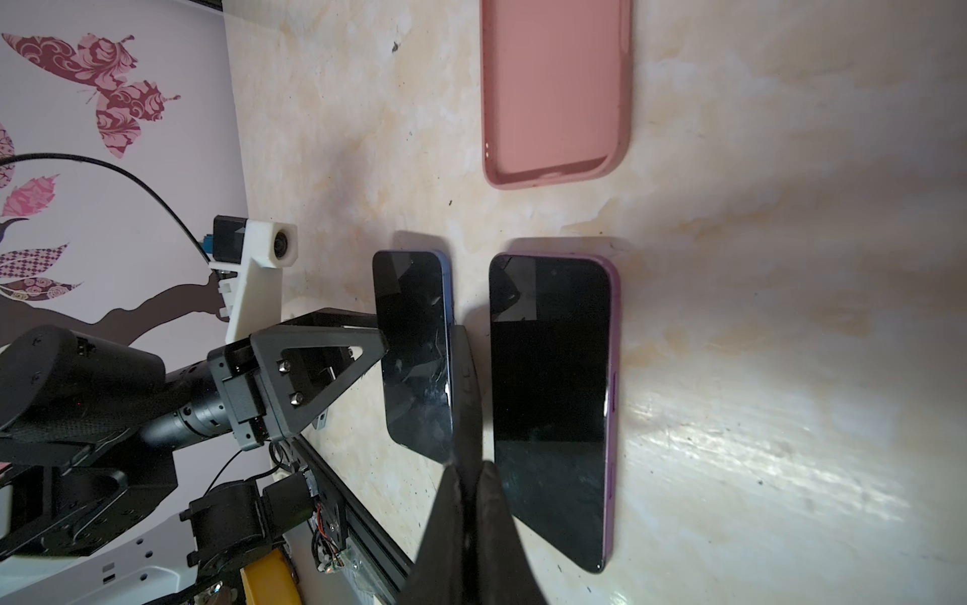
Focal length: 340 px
If I'm looking through this camera, how far away is the pink case at (555,47)? 15.1cm
What's the real length of the phone at (555,297), longest dimension? 14.3cm
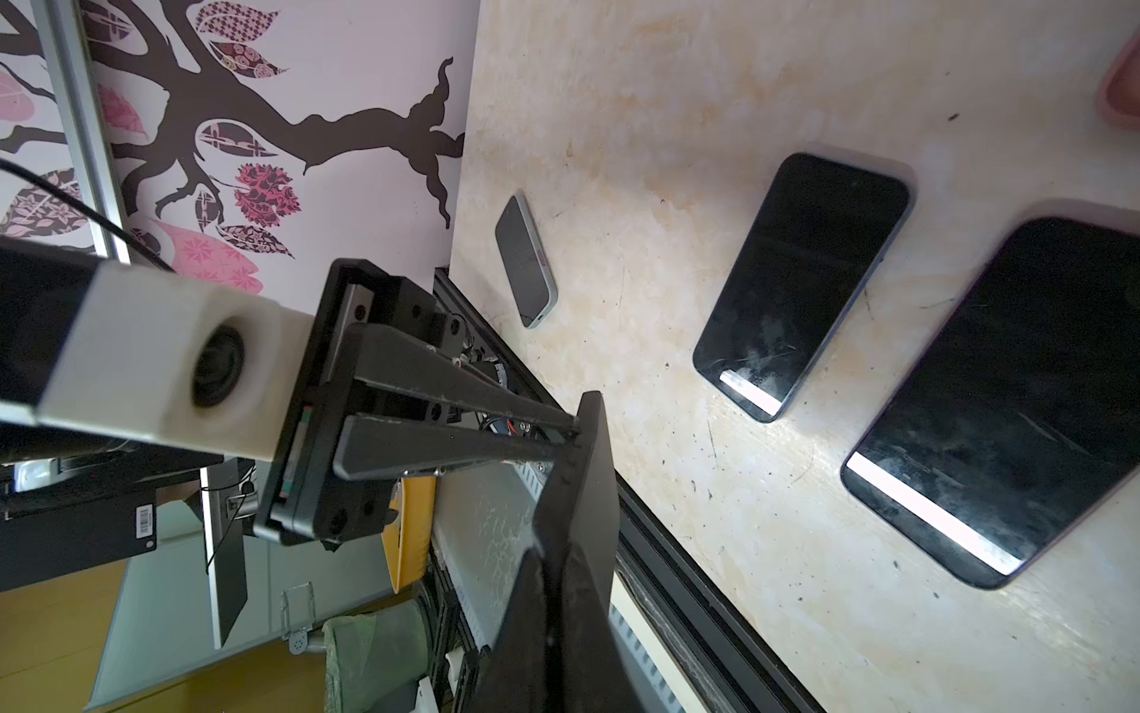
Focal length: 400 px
If I'm looking through this camera, how far away is the phone at (833,211)? 21.9cm
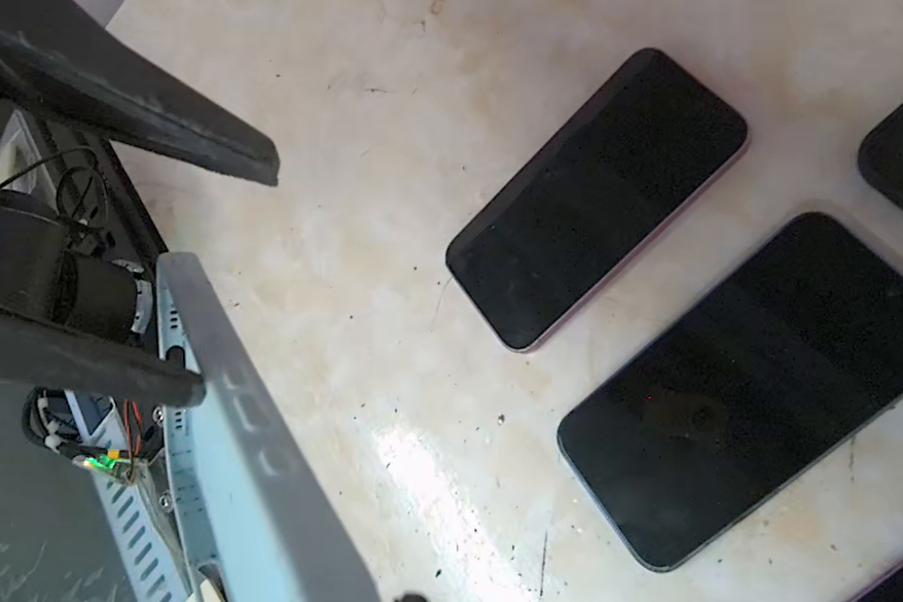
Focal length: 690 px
If I'm looking through this camera, how far away is the phone at (646,144)? 33.2cm
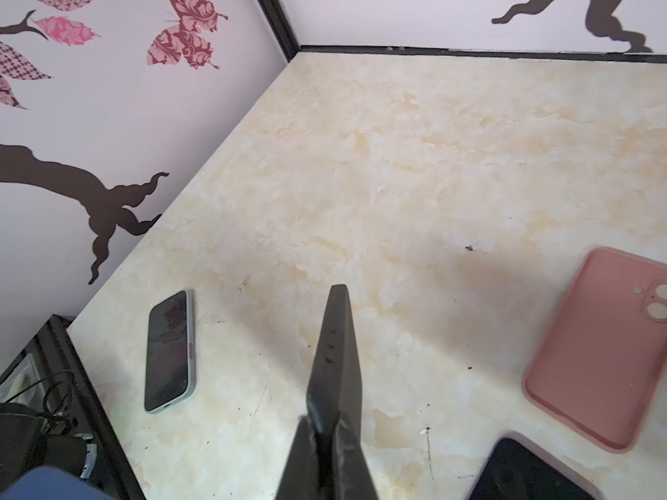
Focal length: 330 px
If I'm looking through this camera, how far away is the pink case? 26.7cm
